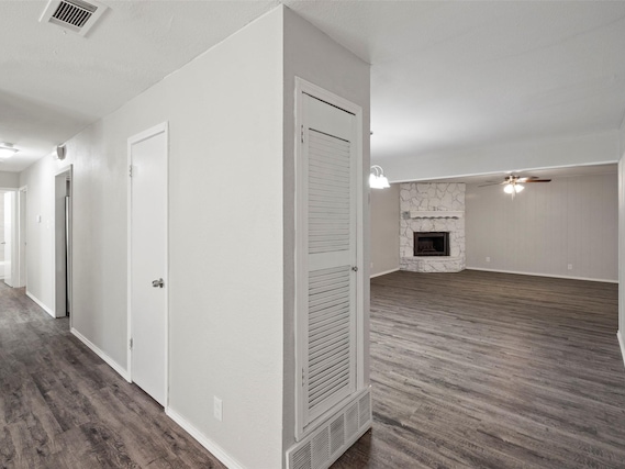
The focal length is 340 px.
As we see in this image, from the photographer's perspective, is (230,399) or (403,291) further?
(403,291)

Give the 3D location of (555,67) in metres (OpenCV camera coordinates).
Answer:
(1.72, -1.19, 2.49)

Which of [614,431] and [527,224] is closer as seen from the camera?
[614,431]

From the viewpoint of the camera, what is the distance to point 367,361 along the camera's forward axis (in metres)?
2.33

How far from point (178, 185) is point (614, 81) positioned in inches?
134

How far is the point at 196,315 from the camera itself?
2.22 metres

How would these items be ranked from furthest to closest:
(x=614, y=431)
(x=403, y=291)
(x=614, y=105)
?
1. (x=403, y=291)
2. (x=614, y=105)
3. (x=614, y=431)

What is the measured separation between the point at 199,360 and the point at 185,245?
76cm

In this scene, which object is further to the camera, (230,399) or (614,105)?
(614,105)

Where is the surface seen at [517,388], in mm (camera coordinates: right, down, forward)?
(1702, 1277, 2900)

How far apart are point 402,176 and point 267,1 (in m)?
5.04

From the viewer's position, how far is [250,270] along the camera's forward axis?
184cm

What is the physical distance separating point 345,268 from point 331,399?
77 centimetres

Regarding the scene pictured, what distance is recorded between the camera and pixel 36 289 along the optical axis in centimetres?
569

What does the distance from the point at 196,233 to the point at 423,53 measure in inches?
73.9

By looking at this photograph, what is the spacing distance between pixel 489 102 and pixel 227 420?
134 inches

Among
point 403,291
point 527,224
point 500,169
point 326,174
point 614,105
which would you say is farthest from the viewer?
point 527,224

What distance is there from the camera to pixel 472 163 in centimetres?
550

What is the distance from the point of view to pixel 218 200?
80.3 inches

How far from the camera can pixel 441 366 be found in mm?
3323

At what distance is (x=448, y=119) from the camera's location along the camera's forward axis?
3.78 metres

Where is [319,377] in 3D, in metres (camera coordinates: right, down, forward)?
(0.03, 0.80, 1.92)

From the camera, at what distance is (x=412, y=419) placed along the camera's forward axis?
7.99ft
